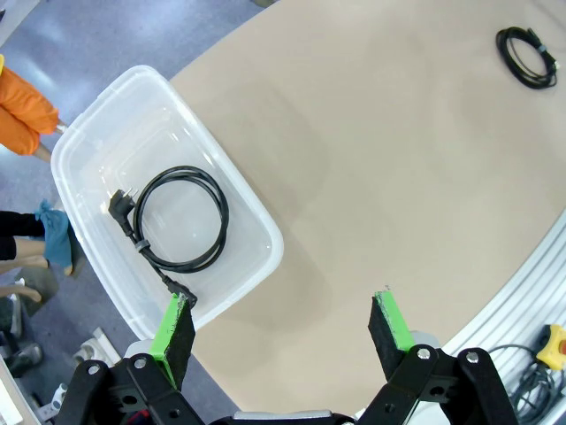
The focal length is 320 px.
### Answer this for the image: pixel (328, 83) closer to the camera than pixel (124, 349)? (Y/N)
Y.

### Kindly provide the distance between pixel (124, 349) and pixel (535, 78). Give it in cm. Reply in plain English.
The direct distance between pixel (124, 349) and pixel (535, 78) works out to 181.3cm.

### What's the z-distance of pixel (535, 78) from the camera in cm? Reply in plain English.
Along the camera's viewing axis, pixel (535, 78) is 40.0cm out.

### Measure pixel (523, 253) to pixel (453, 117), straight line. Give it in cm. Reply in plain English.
The 3D distance between pixel (523, 253) and pixel (453, 117) comes to 24.0cm.

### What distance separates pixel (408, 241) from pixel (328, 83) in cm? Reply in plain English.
Measured in 3D, the distance from pixel (408, 241) to pixel (328, 83) is 26.0cm.

